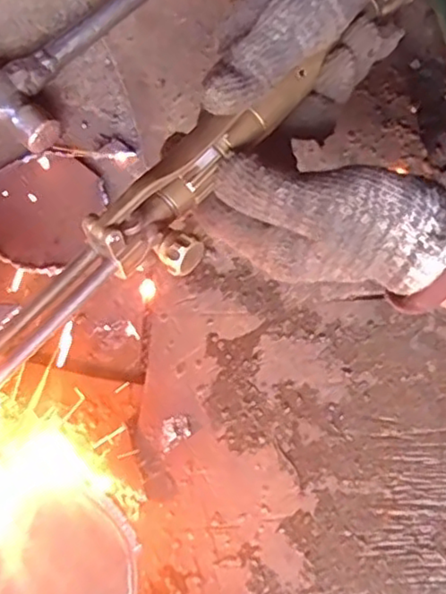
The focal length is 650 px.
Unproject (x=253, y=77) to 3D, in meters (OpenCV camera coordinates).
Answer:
(0.016, -0.115, 0.335)

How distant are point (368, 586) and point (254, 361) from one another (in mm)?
153

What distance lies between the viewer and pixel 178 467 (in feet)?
1.405

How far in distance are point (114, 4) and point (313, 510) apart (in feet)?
1.358

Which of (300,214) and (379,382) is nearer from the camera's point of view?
(300,214)

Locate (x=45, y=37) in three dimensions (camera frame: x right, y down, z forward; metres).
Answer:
(-0.149, -0.219, 0.531)

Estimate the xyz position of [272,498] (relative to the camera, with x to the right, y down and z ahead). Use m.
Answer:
(0.031, 0.128, 0.425)

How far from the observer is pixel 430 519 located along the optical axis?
1.380 ft

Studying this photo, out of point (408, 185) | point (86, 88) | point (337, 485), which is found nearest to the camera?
point (408, 185)

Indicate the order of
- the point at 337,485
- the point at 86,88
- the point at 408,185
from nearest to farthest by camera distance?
the point at 408,185, the point at 337,485, the point at 86,88

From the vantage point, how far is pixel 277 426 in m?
0.439

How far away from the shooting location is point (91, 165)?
0.503 meters

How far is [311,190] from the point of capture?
12.54 inches

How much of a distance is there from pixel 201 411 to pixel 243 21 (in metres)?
0.247

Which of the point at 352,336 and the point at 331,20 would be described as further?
the point at 352,336

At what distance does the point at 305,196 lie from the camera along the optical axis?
1.047 ft

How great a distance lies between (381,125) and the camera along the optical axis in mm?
508

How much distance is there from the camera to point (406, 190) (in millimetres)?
319

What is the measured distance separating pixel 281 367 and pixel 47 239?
0.194 meters

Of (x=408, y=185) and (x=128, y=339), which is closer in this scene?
(x=408, y=185)

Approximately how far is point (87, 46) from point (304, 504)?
0.387 metres

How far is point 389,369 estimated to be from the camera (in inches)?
17.66

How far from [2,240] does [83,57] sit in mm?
171
